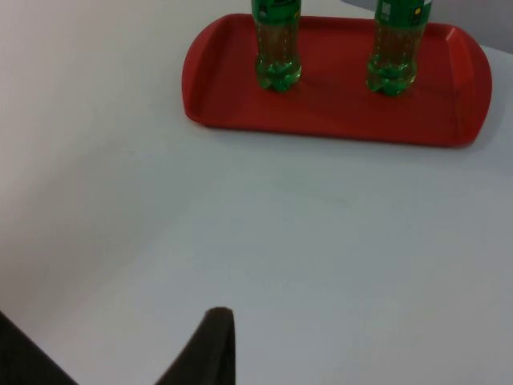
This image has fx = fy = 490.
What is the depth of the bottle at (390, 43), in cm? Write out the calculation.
True size ~ 5.1 cm
Opposite edges: (375, 40), (417, 49)
Size in the image = sqrt((417 - 375)**2 + (49 - 40)**2) = 43 px
Distance = focal length * true size / size in the image = 490 * 5.1 / 43 = 58.1 cm
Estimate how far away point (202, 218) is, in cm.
51.1
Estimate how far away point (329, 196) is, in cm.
52.4
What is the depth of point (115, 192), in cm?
54.0
